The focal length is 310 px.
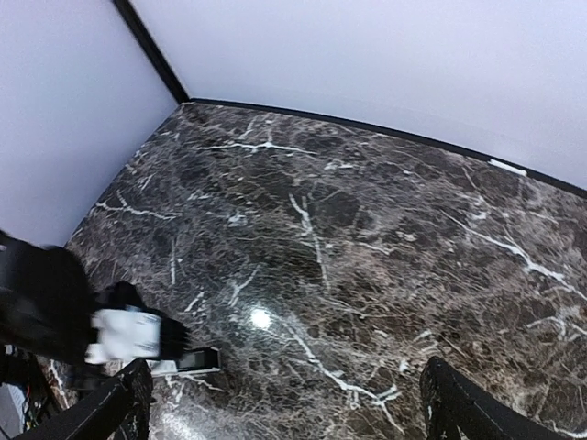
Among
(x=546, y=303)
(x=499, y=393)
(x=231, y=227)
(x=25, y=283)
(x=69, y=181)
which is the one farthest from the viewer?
(x=69, y=181)

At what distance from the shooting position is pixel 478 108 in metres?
0.382

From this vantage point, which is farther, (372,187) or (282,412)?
(372,187)

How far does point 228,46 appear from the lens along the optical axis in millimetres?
563

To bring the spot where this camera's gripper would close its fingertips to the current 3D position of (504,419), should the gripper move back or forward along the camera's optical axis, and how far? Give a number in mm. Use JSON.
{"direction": "back", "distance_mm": 42}

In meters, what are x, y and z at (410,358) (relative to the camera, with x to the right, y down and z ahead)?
(0.140, 0.155, 0.309)

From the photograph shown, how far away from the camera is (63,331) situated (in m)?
0.152

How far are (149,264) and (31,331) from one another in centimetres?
35.8

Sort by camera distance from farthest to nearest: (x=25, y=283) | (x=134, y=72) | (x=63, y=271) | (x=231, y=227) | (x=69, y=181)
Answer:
(x=134, y=72) > (x=69, y=181) > (x=231, y=227) > (x=63, y=271) > (x=25, y=283)

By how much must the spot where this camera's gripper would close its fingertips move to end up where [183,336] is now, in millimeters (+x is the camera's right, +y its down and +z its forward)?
(-85, 45, 147)

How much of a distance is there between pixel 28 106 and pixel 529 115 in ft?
2.988

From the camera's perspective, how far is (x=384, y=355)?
32.1cm

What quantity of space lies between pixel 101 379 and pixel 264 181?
38.2cm

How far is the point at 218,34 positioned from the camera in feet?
1.791

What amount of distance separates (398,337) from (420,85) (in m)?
0.357

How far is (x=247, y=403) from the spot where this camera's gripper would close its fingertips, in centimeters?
29.6

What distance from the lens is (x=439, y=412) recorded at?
79mm

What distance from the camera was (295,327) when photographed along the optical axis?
1.215ft

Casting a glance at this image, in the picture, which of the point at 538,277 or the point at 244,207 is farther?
the point at 244,207

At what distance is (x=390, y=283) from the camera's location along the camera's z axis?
36.5cm

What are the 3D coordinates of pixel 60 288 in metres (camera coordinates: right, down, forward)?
(-0.142, 0.043, 0.161)

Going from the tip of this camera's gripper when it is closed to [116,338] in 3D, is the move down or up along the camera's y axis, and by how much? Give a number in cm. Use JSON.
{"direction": "down", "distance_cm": 4.5}

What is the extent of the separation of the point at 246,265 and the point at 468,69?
41.8 cm

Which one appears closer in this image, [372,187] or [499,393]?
[499,393]

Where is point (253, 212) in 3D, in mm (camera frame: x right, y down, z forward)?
(-49, -13, 489)

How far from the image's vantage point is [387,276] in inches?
14.60

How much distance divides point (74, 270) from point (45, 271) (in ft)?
0.079
